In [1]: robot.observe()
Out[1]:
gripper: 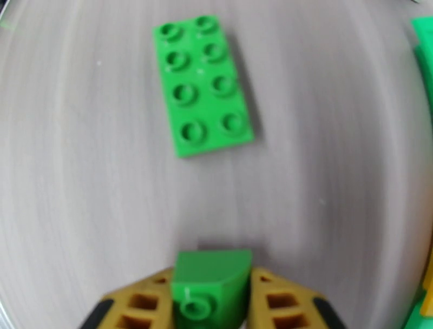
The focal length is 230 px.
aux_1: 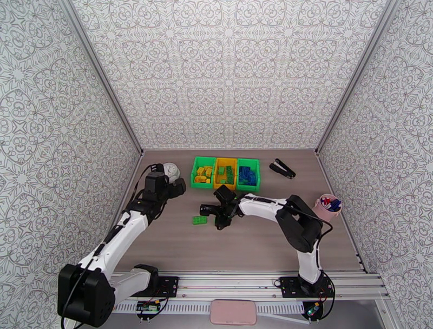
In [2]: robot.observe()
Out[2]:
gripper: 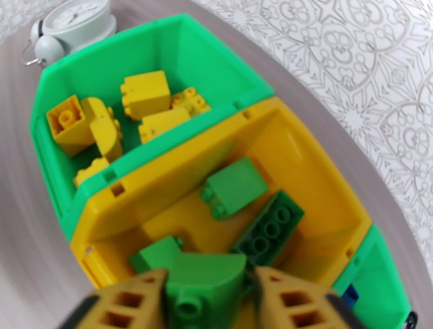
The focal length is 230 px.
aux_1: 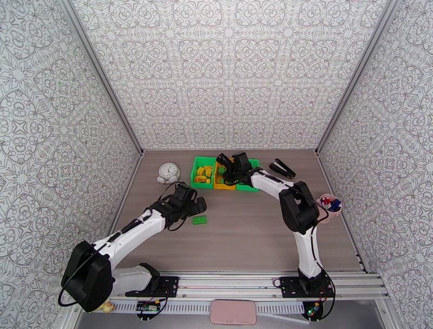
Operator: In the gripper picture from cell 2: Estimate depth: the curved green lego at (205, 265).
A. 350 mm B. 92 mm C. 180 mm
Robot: B
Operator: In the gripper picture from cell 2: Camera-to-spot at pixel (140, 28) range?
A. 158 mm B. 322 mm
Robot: A
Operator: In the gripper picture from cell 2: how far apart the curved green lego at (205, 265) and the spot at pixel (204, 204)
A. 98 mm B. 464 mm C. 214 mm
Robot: A
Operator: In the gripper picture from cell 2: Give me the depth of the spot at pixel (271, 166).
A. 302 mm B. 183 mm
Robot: B
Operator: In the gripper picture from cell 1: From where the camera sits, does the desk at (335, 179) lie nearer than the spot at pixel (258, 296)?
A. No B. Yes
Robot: A
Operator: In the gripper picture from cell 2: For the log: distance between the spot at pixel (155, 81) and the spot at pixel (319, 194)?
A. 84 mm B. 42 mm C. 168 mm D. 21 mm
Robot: C
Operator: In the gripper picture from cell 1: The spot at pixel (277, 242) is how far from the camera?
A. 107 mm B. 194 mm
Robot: A
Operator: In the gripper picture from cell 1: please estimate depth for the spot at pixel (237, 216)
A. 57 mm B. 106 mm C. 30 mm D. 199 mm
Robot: B
